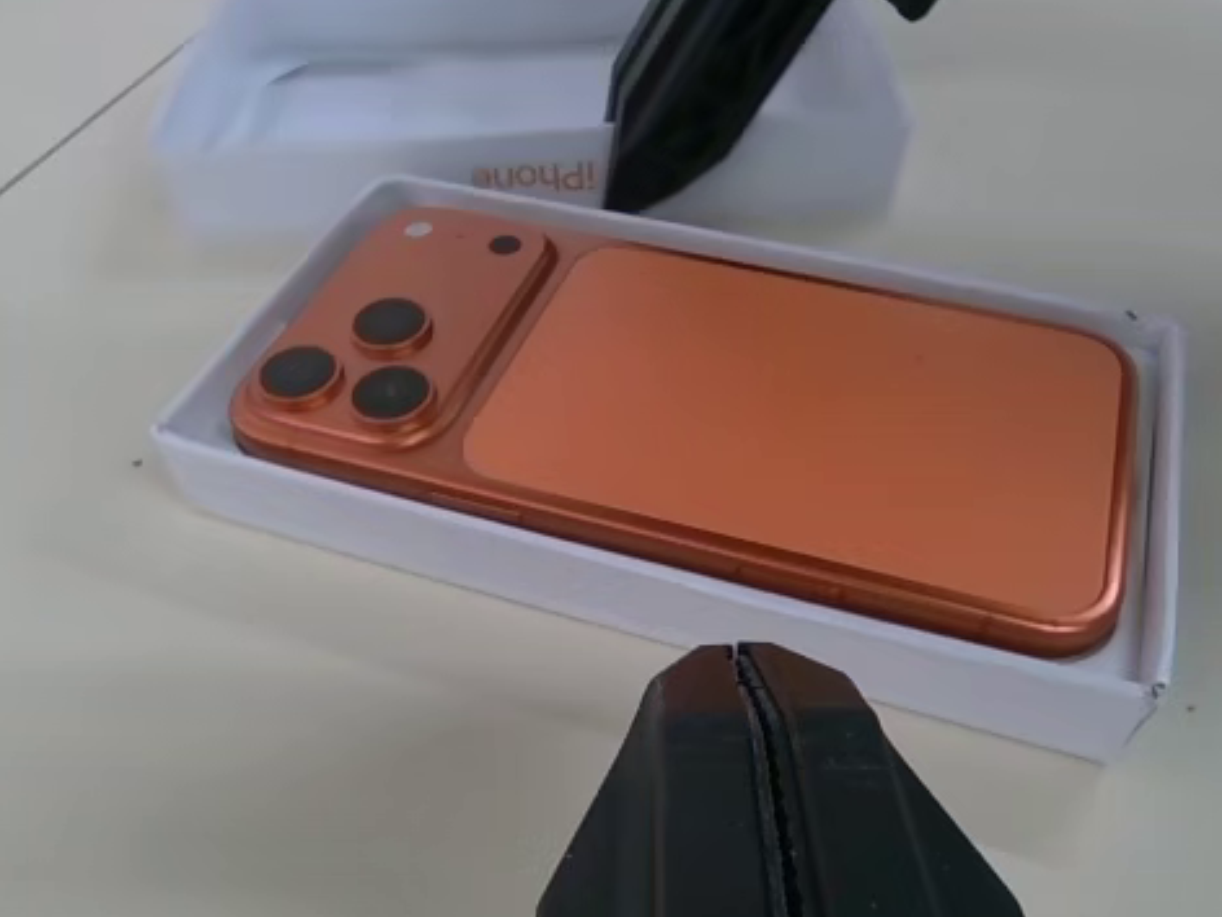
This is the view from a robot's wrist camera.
max dimension of the white box at column 1086, row 705: 178 mm
